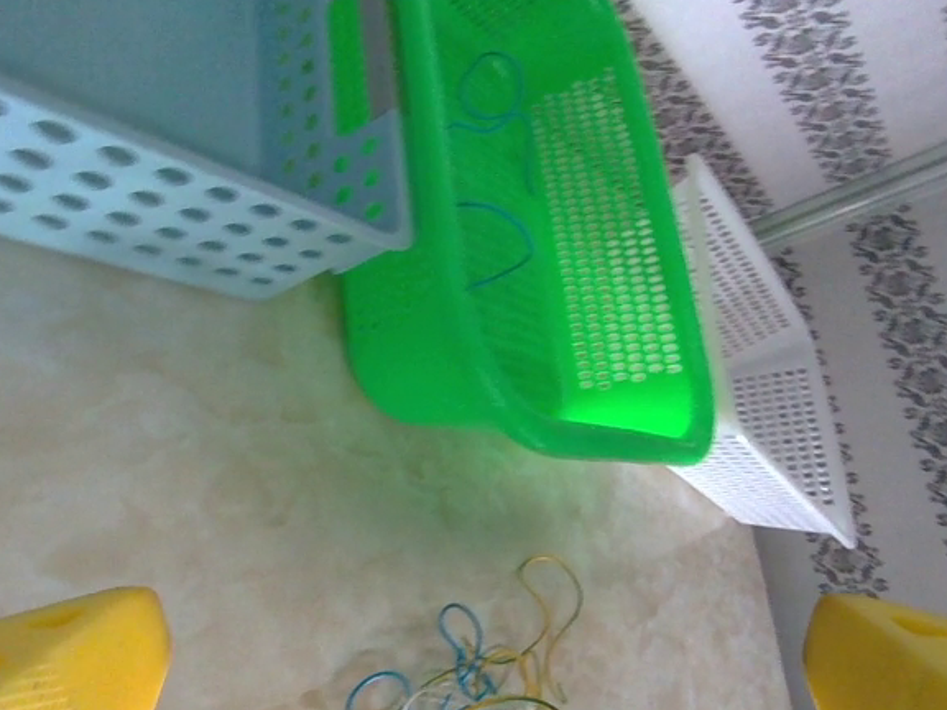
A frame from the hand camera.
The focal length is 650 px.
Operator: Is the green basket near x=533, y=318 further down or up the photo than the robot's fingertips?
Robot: up
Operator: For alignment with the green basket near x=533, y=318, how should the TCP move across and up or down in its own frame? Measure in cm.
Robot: 3.3 cm to the right; 8.2 cm down
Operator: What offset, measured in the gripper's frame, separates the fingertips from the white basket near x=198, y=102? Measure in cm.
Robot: 12.5 cm to the left; 6.1 cm up; 23.3 cm forward
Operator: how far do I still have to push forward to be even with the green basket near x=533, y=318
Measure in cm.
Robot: 35.7 cm
